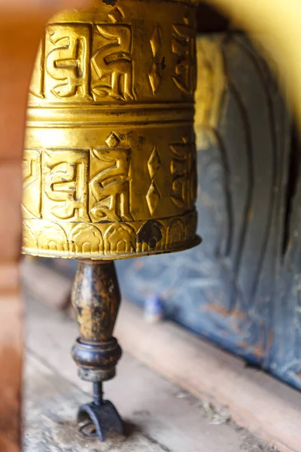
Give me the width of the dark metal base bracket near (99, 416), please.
4 centimeters.
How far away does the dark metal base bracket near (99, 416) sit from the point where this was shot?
100 centimeters.
